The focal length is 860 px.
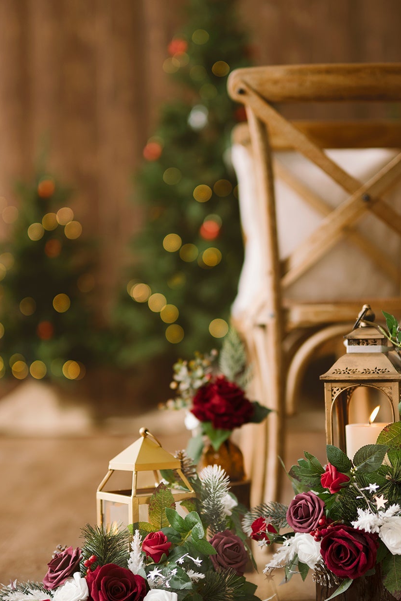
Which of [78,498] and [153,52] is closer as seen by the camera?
[78,498]

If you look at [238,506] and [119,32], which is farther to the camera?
[119,32]

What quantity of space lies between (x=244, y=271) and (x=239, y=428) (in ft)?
2.15

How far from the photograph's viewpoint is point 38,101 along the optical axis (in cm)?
424

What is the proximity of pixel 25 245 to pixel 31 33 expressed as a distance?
1177 mm

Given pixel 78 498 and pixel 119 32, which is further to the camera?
pixel 119 32

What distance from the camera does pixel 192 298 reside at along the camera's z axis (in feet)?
12.2

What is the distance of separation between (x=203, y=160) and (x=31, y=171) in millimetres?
976

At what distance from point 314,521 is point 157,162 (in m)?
2.77

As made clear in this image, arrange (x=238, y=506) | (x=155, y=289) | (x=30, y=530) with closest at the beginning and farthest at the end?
(x=238, y=506), (x=30, y=530), (x=155, y=289)

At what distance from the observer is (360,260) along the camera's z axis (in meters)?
1.82

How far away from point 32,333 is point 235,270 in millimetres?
938

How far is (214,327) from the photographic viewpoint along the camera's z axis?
145 inches

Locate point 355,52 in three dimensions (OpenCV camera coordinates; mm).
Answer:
(768, -1235, 4237)

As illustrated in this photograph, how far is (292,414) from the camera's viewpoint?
1677 millimetres

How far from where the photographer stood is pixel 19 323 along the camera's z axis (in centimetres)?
377

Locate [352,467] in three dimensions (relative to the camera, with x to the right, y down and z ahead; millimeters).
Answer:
(217, 238, 1212)

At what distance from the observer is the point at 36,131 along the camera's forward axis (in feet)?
13.9

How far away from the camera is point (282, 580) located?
143 centimetres

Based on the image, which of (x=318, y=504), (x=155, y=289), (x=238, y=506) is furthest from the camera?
(x=155, y=289)

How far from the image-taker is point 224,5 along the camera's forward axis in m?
3.80

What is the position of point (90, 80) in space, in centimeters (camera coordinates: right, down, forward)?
(-54, -108, 424)

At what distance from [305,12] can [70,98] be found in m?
1.24
